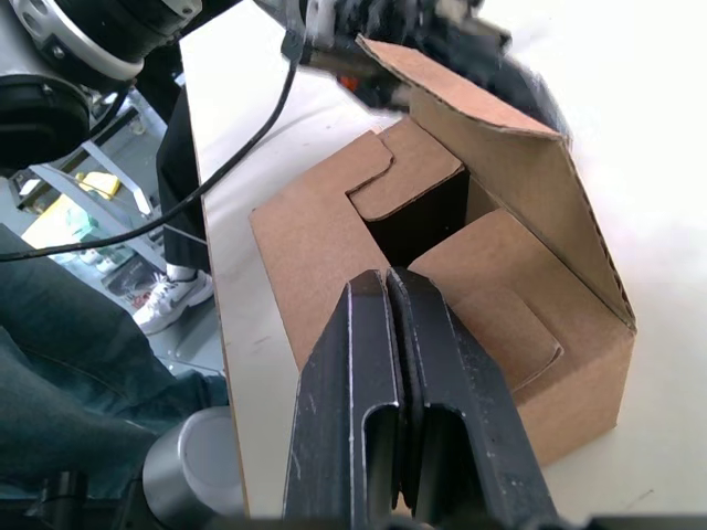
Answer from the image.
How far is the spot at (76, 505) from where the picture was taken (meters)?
0.420 m

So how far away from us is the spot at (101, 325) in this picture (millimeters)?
743 mm

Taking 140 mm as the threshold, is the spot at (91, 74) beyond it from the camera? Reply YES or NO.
YES

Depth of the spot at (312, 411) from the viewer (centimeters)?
6.1 cm

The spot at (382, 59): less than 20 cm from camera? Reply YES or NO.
YES

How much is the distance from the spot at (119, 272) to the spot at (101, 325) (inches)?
28.0 in

